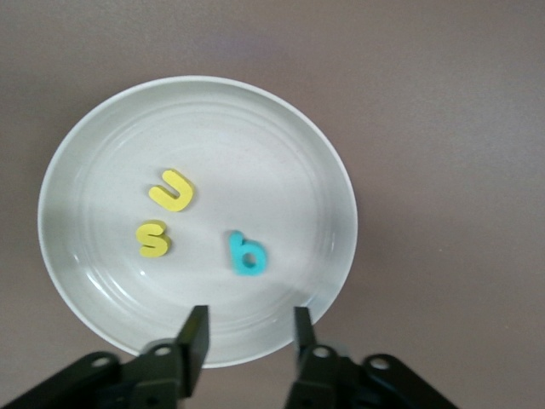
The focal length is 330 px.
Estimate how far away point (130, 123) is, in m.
0.196
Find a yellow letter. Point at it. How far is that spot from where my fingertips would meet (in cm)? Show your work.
Where the fingertips would meet: pixel (252, 325), depth ≈ 16.4 cm
Yellow letter: pixel (150, 233), depth ≈ 22.2 cm
Forward = object depth - fingertip depth = 22.2 - 16.4 = 5.8 cm
Right of the fingertips ≈ -7.3 cm
Down from the fingertips ≈ -4.1 cm
Straight-line distance = √(forward² + right² + down²) = √(5.8² + (-7.3)² + (-4.1)²) = 10.2 cm
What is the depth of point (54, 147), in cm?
20.9
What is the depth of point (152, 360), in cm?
11.2
